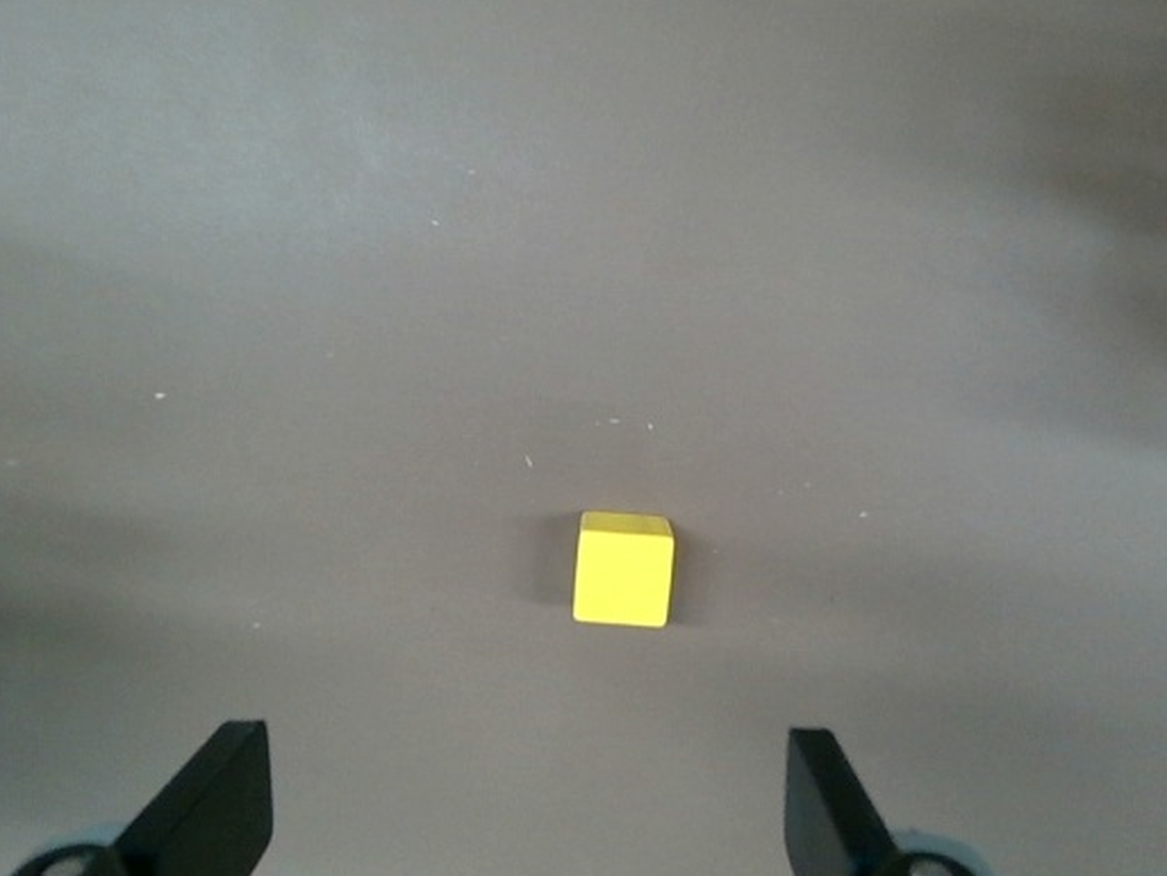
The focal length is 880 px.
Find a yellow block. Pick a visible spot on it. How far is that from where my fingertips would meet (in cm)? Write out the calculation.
Where the fingertips would meet: pixel (537, 749), depth ≈ 16.4 cm
Yellow block: pixel (624, 572), depth ≈ 46.2 cm
Ahead = object depth - fingertip depth = 46.2 - 16.4 = 29.8 cm
Right of the fingertips ≈ 2.6 cm
Down from the fingertips ≈ 1.5 cm
Total distance = sqrt(ahead^2 + right^2 + down^2) = sqrt(29.8^2 + 2.6^2 + 1.5^2) = 30.0 cm
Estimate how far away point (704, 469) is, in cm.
50.0
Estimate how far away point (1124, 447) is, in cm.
48.7
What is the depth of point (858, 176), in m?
0.476
